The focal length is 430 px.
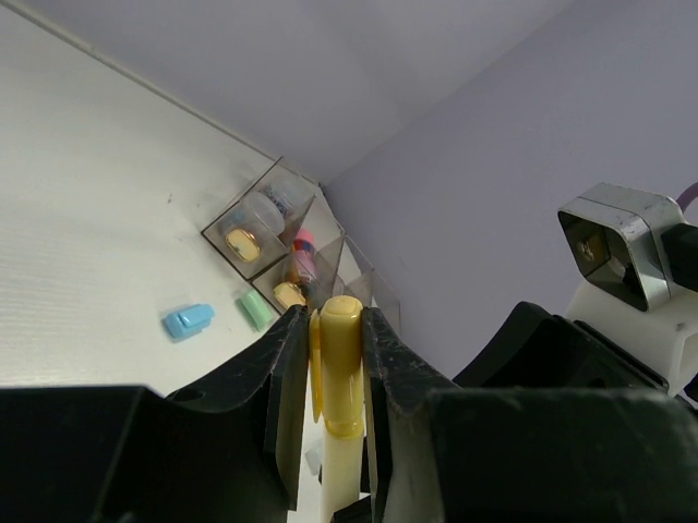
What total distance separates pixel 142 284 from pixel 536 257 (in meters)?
0.640

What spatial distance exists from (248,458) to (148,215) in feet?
1.362

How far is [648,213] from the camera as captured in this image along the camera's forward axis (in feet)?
0.476

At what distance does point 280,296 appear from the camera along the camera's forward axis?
489 mm

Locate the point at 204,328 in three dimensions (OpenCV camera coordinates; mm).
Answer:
(-137, 57, 395)

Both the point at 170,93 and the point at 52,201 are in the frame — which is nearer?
the point at 52,201

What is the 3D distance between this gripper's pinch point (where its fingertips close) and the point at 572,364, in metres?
0.100

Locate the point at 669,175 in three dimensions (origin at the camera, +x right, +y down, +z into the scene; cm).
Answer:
(50.8, -14.7, 67.7)

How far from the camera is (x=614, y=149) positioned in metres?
0.718

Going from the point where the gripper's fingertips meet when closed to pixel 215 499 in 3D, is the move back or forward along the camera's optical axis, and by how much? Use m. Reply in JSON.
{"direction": "back", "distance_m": 0.105}

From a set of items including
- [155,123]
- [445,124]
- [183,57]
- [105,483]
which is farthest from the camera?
[445,124]

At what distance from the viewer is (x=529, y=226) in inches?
30.15

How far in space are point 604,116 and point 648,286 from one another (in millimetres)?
721

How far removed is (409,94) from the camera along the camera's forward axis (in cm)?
82.0

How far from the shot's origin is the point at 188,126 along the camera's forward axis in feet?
1.898

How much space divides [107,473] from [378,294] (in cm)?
78.0

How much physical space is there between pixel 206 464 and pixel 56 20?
60.6cm

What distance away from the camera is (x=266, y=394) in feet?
0.248

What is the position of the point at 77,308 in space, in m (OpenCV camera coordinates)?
(-0.194, 0.029, 0.299)

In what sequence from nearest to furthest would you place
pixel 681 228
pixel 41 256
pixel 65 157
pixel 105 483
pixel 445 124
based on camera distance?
pixel 105 483 < pixel 681 228 < pixel 41 256 < pixel 65 157 < pixel 445 124

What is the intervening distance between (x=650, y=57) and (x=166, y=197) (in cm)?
79.8

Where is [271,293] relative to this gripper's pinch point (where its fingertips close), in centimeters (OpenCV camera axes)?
(-8.9, 1.4, 35.0)

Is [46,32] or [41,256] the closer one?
[41,256]

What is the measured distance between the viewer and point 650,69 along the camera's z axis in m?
0.710

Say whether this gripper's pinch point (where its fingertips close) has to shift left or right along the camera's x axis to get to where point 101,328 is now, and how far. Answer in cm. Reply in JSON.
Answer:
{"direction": "left", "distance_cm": 17.6}

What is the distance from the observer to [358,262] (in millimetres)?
842
